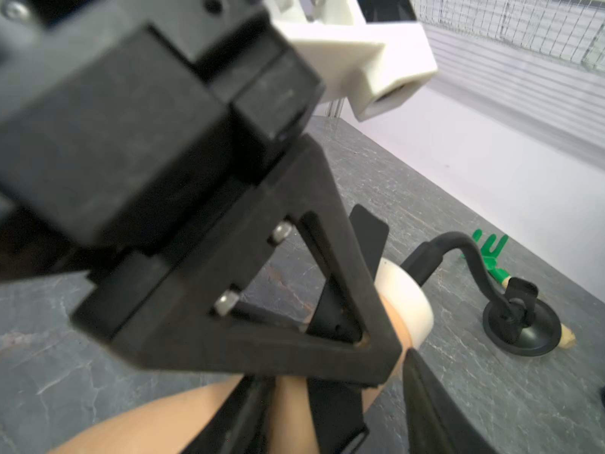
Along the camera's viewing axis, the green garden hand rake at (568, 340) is 270 mm out.
